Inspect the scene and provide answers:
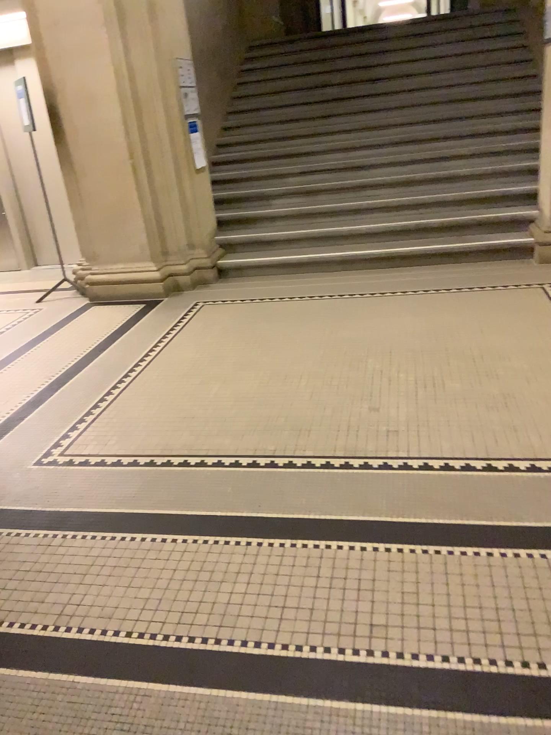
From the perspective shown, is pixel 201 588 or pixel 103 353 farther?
pixel 103 353

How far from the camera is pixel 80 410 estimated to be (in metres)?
3.28

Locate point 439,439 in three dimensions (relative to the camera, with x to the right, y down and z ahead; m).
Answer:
(0.71, 0.34, 2.61)

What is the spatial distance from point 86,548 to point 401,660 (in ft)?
3.86

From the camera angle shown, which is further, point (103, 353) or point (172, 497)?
point (103, 353)

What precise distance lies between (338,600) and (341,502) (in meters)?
0.49

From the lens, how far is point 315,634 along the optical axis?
1728mm

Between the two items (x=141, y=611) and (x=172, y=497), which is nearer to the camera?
(x=141, y=611)

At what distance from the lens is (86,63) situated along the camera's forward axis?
4609 mm

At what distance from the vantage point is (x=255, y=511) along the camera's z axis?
2299mm

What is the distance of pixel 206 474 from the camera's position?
2568mm

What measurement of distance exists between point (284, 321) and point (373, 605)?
2.68 meters

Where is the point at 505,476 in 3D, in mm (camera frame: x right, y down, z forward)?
(880, 446, 2320)

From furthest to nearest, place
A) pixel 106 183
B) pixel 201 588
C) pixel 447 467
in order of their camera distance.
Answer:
pixel 106 183 > pixel 447 467 > pixel 201 588

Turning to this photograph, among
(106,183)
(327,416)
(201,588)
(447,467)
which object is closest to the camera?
(201,588)

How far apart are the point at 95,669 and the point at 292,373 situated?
1992 mm

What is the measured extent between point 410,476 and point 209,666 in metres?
1.09

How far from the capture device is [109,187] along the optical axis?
4.99 metres

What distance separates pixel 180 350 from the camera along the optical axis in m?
3.96

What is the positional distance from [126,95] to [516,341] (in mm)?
3476

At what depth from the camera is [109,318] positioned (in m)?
4.80

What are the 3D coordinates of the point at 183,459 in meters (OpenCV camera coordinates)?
(-0.40, 0.44, 2.69)

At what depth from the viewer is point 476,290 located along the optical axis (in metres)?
4.45
